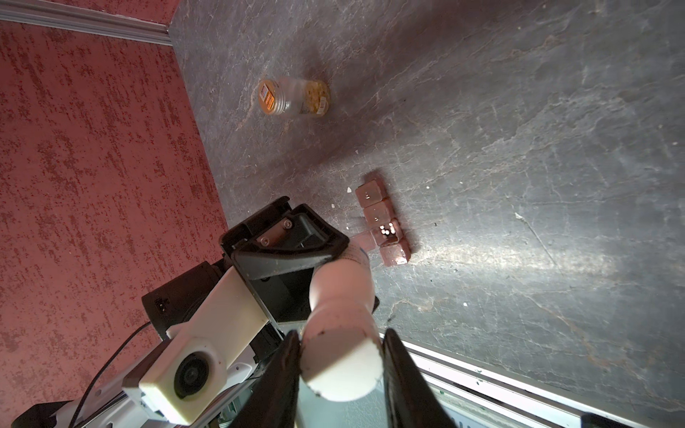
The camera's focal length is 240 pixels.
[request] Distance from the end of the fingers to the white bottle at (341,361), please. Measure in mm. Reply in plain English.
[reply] The white bottle at (341,361) is located 7mm from the end effector's fingertips.
